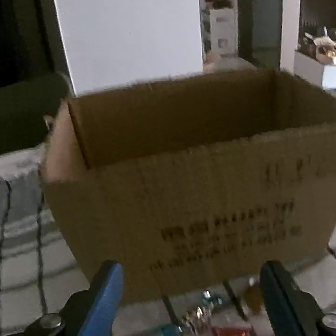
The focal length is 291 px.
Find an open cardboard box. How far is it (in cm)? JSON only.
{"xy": [195, 192], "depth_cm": 17.9}
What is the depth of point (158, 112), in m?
0.288
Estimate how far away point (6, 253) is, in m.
0.301
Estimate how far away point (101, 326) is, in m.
0.084
